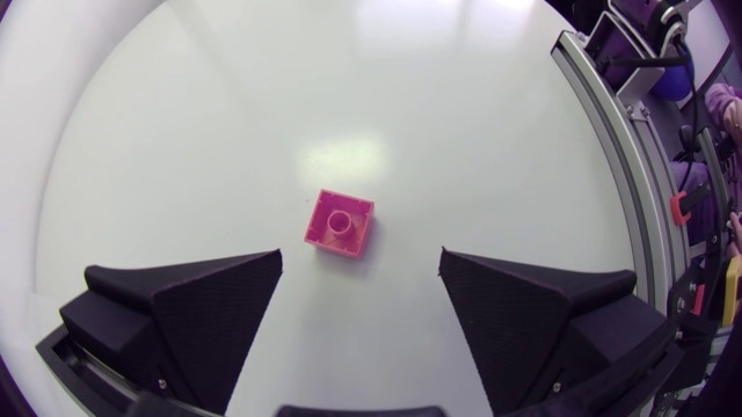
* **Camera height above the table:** 16.1 cm
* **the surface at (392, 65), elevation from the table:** 0.0 cm
